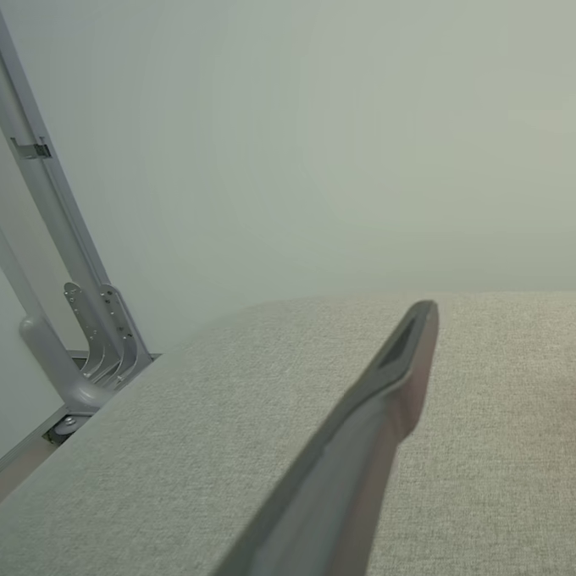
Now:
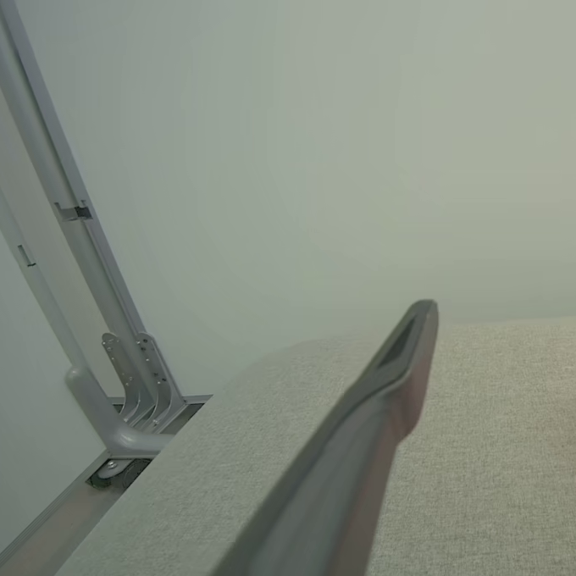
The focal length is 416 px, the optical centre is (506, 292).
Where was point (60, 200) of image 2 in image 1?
[17, 136]
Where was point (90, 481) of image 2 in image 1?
[47, 436]
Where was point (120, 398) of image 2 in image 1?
[83, 352]
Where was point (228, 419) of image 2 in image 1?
[169, 382]
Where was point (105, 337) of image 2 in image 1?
[67, 287]
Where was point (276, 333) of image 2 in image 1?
[249, 292]
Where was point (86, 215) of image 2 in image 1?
[46, 154]
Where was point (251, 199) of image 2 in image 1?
[222, 145]
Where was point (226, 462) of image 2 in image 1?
[158, 430]
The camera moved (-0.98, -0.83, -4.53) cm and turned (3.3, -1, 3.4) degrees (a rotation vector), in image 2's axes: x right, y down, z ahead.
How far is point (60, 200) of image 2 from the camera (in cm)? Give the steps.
Same point in image 1: (17, 136)
Lens distortion: too large to triangulate
Depth by eye ≈ 69.2 cm
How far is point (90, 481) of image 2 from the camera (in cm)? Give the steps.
Same point in image 1: (47, 436)
Lens distortion: too large to triangulate
Depth by eye ≈ 72.3 cm
